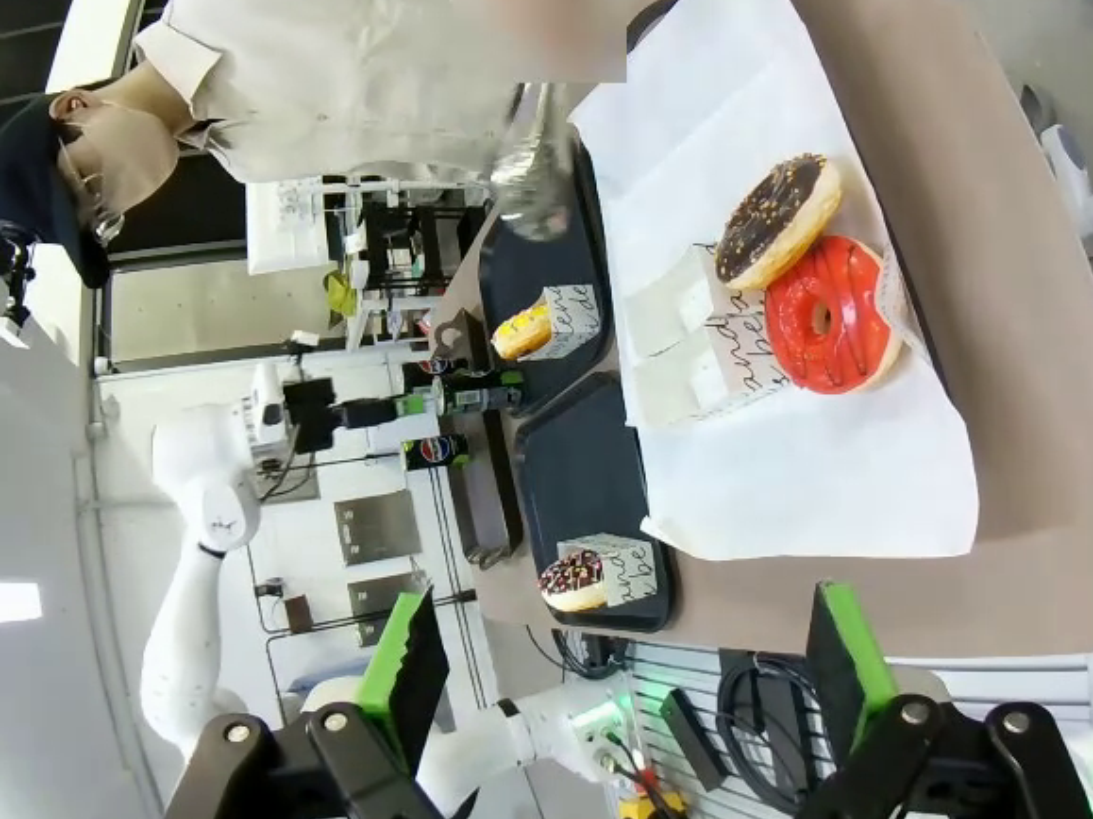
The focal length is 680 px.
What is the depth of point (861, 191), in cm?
35.2
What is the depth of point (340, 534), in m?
4.193
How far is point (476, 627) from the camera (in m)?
4.545
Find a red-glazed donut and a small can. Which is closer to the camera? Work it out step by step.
Red-glazed donut: pixel (827, 333), depth: about 37.4 cm
Small can: pixel (446, 450), depth: about 112.3 cm
Compare the depths: 37.4 < 112.3
Closer: red-glazed donut
